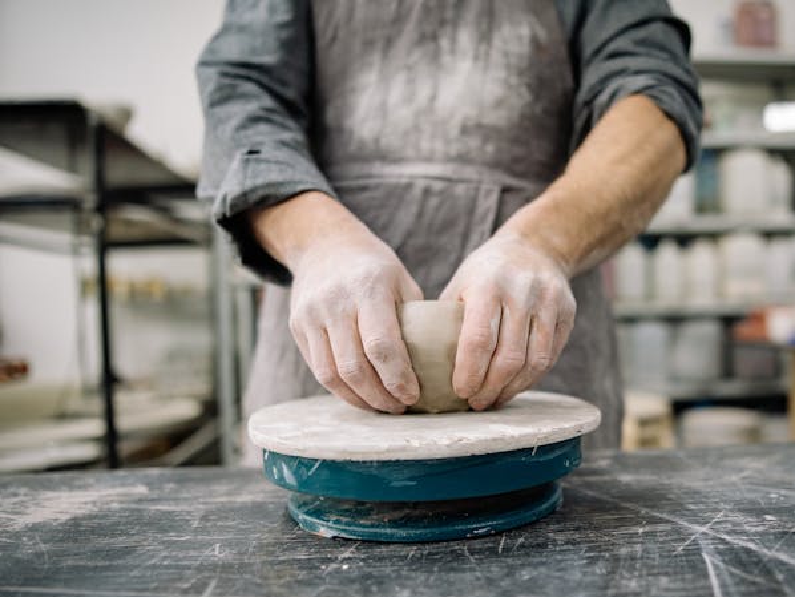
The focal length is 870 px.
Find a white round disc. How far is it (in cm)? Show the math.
Pixel: (419, 428)
Edges: (249, 434), (597, 423)
Apparent size = sqrt((597 - 249)**2 + (434 - 423)**2) = 348 px
Physical size ~ 28.0 cm
Depth = focal length * physical size / apparent size = 870 * 28.0 / 348 = 70.0 cm
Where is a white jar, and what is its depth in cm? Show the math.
Pixel: (668, 274)
Edges: (666, 241), (669, 305)
Apparent size = sqrt((669 - 666)**2 + (305 - 241)**2) = 64 px
Physical size ~ 16.7 cm
Depth = focal length * physical size / apparent size = 870 * 16.7 / 64 = 227.0 cm
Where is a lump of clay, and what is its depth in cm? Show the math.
Pixel: (434, 351)
Edges: (428, 301), (439, 411)
Apparent size = sqrt((439 - 428)**2 + (411 - 301)**2) = 111 px
Physical size ~ 9.3 cm
Depth = focal length * physical size / apparent size = 870 * 9.3 / 111 = 72.9 cm
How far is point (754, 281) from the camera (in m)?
2.259
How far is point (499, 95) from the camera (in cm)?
95.9
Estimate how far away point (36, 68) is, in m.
2.498
